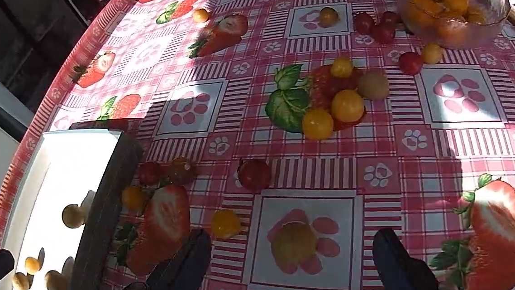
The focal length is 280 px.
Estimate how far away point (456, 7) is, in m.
0.222
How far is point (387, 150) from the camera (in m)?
0.192
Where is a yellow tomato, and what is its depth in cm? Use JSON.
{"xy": [316, 120], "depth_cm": 19.7}
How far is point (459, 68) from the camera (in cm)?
21.2
